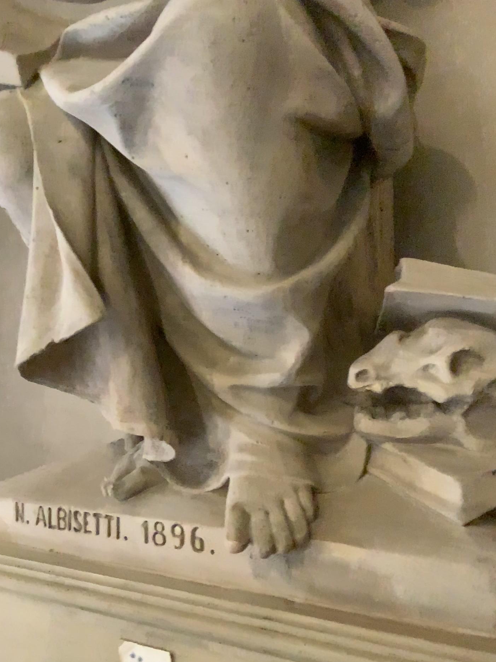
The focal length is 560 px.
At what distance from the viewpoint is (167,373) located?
1.46m

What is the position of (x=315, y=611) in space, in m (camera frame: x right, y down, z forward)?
(0.13, 0.56, 1.12)

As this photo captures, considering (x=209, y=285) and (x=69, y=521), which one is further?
(x=69, y=521)

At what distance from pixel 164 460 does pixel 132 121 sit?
77 centimetres

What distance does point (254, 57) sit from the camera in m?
1.03

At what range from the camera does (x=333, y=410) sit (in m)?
1.42

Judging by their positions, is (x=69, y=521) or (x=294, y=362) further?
(x=69, y=521)

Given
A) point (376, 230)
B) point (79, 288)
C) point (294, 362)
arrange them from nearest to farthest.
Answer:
point (79, 288) < point (294, 362) < point (376, 230)

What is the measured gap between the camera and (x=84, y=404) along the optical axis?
2539 millimetres

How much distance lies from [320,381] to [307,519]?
0.34m

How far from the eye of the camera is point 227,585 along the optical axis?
124 cm

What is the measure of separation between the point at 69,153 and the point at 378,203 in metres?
0.91

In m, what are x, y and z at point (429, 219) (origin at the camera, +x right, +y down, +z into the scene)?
(0.65, -0.40, 2.02)

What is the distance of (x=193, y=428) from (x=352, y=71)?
927mm

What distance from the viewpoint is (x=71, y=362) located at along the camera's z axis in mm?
1385

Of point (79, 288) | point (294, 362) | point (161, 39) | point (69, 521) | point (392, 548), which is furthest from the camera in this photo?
point (69, 521)

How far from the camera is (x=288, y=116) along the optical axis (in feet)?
3.63

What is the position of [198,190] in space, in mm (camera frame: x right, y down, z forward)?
(-98, -281, 1127)

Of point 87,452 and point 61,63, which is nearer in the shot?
point 61,63

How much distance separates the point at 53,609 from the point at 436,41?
2.17m

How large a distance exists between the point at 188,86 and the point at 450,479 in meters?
0.90

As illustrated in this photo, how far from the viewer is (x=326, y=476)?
4.36 ft

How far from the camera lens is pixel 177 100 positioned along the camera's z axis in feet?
3.41
